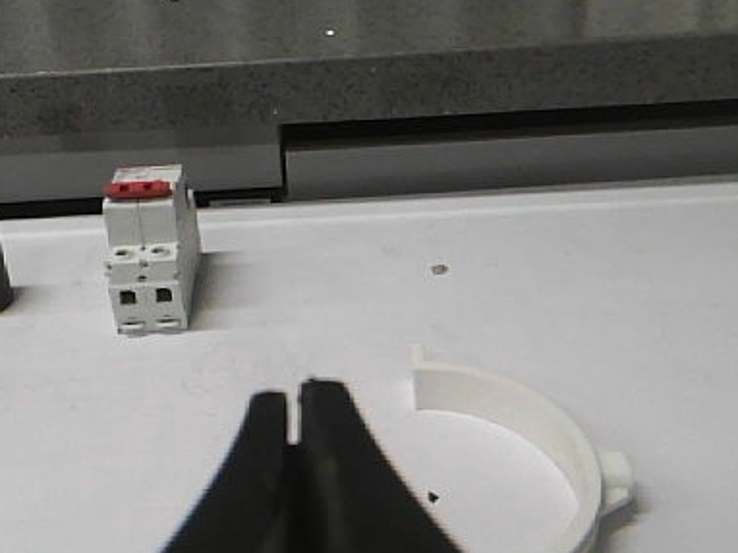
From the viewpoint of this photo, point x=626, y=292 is 19.4 inches away.
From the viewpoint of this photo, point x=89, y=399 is 16.9 inches away.
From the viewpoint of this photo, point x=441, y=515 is 14.4 inches away.
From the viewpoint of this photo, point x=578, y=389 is 16.8 inches away.
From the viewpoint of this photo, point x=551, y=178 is 23.4 inches away.
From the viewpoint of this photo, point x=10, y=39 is 23.2 inches away.
